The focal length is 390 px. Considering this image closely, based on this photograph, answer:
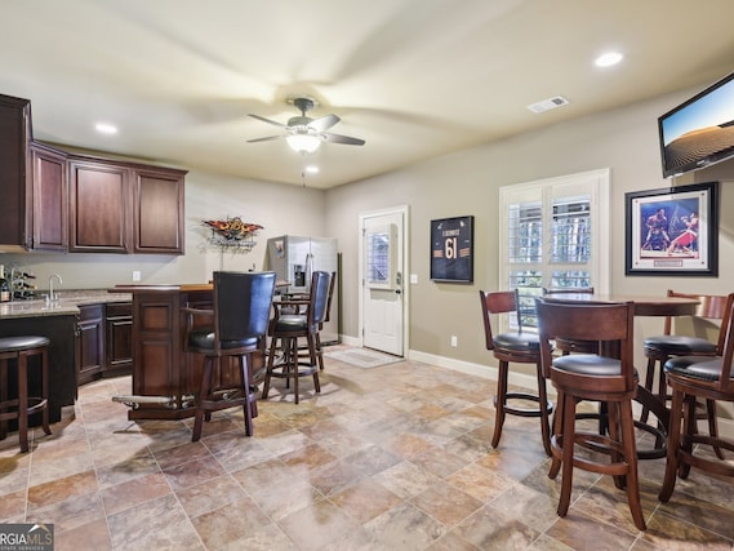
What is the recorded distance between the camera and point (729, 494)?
210cm

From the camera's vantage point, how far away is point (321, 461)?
257 cm

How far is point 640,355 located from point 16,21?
4938 mm

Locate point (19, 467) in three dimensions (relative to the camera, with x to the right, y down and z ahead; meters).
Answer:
(-2.16, 1.20, 2.56)

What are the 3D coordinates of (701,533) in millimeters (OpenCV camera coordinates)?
(1592, 1228, 1798)

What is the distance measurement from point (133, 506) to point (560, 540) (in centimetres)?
215

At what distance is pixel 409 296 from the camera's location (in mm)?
5408

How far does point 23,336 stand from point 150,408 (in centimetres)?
106

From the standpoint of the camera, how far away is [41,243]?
4.12m

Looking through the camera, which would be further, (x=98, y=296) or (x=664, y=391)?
(x=98, y=296)

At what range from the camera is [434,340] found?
5.08m

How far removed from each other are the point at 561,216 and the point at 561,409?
7.16 feet

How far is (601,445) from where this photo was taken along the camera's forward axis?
211cm

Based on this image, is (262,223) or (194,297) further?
(262,223)

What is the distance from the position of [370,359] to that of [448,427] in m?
2.39

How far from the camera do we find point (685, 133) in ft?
8.99

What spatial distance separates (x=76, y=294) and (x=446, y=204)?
453cm

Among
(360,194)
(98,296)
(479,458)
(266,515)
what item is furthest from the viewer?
(360,194)

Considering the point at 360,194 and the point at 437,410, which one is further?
the point at 360,194

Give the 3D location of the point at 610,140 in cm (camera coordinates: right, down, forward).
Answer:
(218, -121, 340)

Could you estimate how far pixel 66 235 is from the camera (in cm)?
451

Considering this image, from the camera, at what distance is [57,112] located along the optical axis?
373 centimetres

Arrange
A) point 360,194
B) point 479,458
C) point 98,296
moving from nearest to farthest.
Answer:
point 479,458 → point 98,296 → point 360,194
